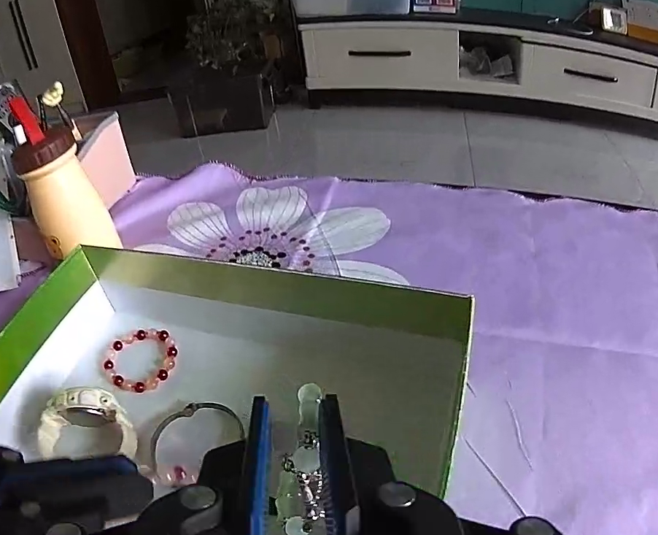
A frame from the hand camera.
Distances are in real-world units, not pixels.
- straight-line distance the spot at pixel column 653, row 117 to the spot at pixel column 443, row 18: 948 mm.
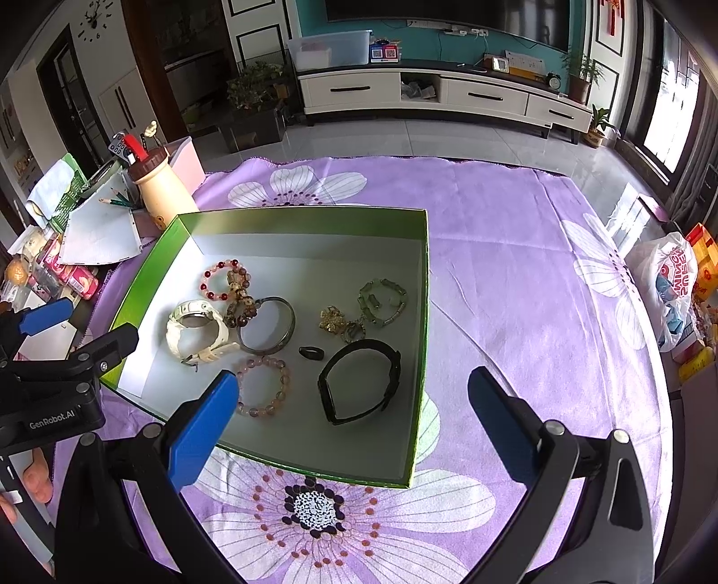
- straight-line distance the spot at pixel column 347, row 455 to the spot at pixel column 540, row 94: 2043 mm.
